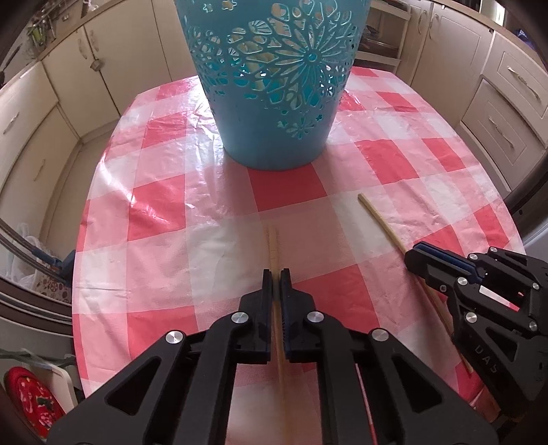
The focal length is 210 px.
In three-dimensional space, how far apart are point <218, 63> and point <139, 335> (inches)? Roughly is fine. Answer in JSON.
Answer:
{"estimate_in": 7}
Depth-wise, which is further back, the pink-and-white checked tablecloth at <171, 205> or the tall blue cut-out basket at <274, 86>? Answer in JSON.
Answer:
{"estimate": "pink-and-white checked tablecloth"}
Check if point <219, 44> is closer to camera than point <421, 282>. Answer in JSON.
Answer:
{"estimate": true}
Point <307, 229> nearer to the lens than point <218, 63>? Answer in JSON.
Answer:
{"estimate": false}
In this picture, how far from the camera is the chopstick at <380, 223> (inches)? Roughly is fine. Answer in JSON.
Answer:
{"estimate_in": 6}
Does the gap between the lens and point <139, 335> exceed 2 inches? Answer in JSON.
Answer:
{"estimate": true}
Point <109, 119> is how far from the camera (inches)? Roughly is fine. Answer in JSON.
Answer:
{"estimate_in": 34}
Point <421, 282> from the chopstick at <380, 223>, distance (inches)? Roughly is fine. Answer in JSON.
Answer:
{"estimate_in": 2}
